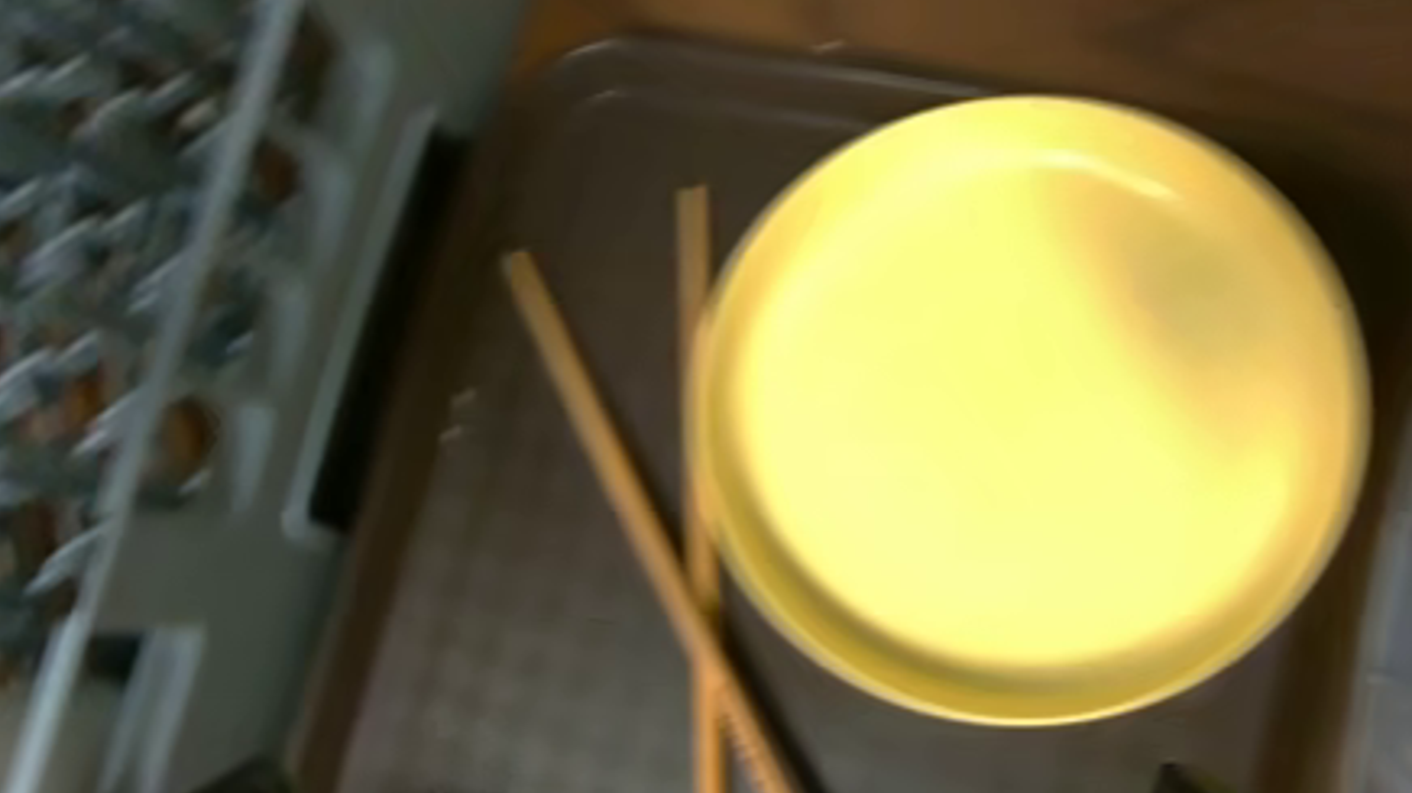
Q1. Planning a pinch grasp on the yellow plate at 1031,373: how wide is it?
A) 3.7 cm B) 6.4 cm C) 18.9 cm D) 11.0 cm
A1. C

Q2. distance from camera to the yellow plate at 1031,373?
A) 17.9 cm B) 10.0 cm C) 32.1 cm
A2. C

